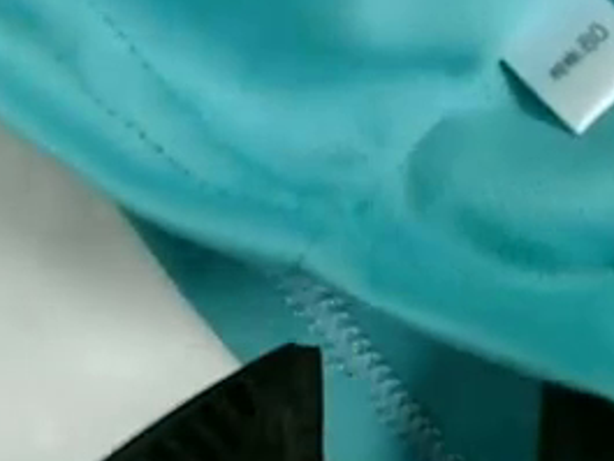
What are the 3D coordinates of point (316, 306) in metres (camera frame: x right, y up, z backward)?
(0.001, -0.010, -0.141)

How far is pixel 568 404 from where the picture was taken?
118mm

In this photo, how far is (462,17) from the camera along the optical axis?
0.436 ft

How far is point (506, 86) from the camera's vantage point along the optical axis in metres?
0.138

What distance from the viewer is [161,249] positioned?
151mm

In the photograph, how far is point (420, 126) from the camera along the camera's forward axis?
139 mm

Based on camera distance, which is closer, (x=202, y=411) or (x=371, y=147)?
(x=202, y=411)

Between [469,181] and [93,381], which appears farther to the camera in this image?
[93,381]

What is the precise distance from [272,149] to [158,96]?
0.016 meters

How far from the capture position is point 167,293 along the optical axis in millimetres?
157

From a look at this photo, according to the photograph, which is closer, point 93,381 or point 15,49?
point 15,49

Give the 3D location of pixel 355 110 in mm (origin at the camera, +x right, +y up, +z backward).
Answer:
(6, 16, -136)

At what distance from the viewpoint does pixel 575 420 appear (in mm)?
115

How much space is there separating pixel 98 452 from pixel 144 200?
5.2 centimetres

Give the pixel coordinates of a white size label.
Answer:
(585, 54)

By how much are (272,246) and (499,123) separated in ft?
0.113

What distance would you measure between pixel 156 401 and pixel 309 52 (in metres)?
0.062

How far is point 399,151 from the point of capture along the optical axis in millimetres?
139
